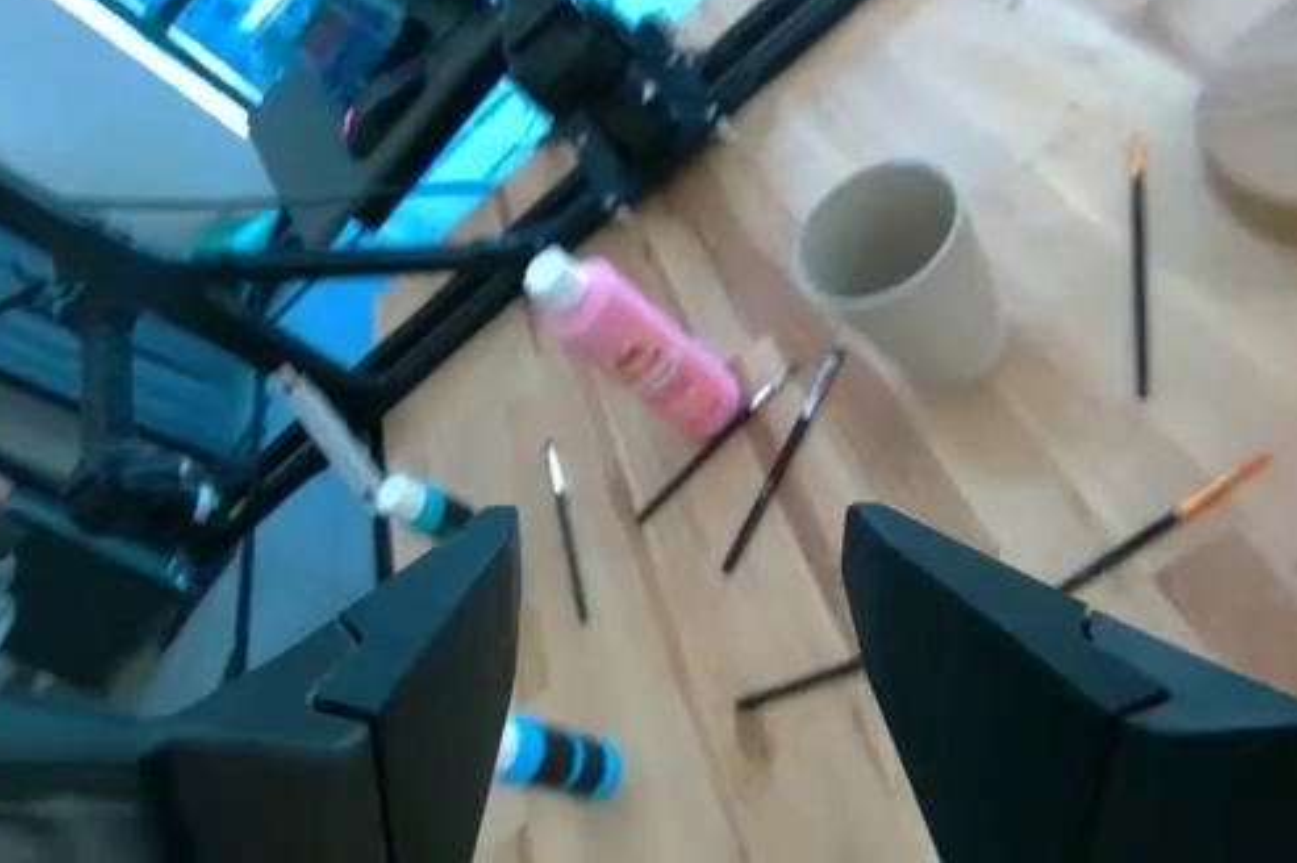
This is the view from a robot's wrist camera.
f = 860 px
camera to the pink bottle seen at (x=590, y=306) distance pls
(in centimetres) 46.0
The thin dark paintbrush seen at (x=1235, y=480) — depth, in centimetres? 35.5
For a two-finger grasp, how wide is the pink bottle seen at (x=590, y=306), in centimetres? 4.3
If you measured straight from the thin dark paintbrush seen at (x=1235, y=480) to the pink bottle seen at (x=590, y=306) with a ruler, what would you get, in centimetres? 30.4
